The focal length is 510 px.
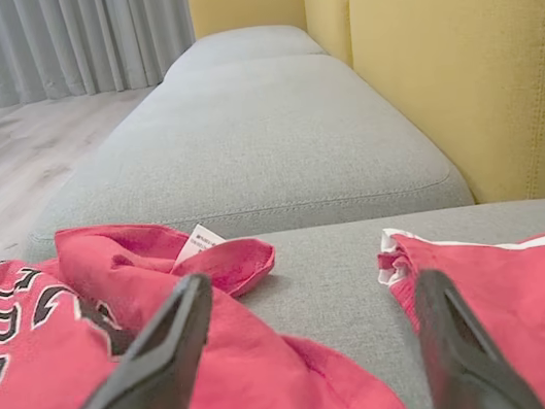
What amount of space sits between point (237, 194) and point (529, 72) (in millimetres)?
346

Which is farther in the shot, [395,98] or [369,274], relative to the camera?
[395,98]

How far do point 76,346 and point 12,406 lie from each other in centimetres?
3.9

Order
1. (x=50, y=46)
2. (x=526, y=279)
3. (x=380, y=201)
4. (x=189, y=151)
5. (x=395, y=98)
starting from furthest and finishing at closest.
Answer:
(x=50, y=46) → (x=395, y=98) → (x=189, y=151) → (x=380, y=201) → (x=526, y=279)

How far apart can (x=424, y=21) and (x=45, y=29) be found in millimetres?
3297

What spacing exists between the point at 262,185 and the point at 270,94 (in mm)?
434

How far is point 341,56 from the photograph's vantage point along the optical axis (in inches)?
64.96

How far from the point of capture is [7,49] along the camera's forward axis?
351.3 cm

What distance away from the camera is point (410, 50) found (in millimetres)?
897

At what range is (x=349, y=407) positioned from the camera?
0.679 feet

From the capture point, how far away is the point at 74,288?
11.96 inches

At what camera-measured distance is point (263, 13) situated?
2.67 metres

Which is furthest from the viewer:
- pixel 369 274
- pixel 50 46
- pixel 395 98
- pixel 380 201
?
pixel 50 46

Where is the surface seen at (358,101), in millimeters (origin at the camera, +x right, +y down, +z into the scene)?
(152, -181, 911)

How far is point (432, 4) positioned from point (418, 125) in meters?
0.19

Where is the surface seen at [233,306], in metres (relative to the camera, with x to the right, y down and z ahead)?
(-0.019, 0.051, 0.253)

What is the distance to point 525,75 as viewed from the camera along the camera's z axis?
0.53 m

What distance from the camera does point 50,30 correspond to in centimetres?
348.2

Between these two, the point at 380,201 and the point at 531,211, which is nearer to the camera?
the point at 531,211

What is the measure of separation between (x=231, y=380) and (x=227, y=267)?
0.12 metres

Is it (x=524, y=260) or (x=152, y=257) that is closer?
(x=524, y=260)

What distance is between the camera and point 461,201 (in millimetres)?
610

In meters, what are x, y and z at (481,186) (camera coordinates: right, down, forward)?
(0.263, -0.022, 0.628)
